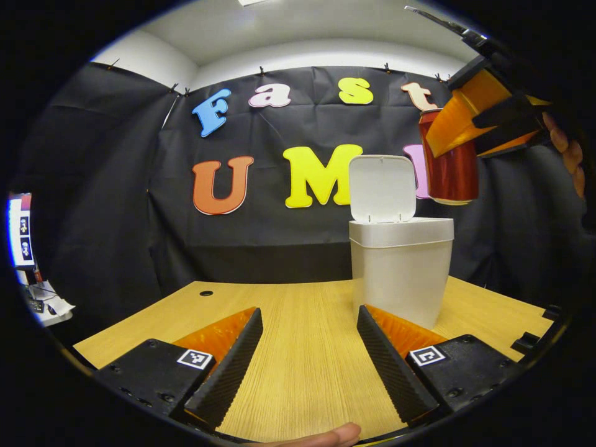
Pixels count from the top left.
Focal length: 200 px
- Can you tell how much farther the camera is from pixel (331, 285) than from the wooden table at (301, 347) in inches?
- 13.7 inches
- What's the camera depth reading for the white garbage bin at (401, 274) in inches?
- 10.9 inches
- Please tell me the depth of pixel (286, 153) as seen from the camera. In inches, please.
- 30.9 inches
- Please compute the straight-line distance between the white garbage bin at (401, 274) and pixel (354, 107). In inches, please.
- 35.5 inches
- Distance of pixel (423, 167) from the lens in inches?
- 28.7 inches
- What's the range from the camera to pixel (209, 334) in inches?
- 3.8 inches
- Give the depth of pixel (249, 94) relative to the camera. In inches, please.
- 32.0 inches
